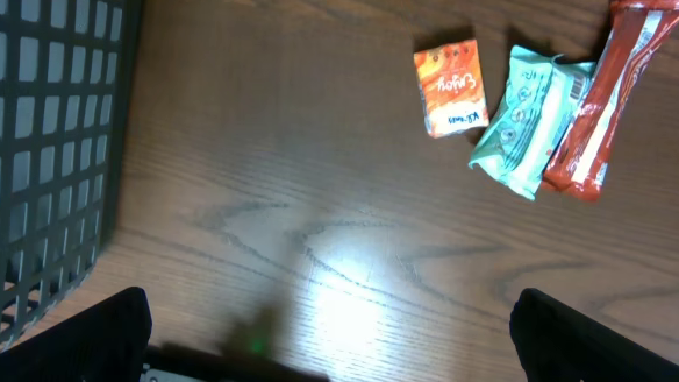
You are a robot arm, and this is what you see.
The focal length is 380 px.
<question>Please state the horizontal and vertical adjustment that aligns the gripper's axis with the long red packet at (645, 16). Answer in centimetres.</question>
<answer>25 centimetres right, then 5 centimetres up</answer>
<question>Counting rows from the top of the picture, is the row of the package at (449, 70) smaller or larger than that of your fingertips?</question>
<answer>smaller</answer>
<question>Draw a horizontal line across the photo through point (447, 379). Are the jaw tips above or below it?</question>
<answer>above</answer>
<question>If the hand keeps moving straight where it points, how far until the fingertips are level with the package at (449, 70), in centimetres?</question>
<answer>25 centimetres</answer>
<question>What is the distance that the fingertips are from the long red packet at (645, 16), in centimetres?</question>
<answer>36 centimetres</answer>
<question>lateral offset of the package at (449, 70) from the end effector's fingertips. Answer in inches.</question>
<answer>4 inches right</answer>
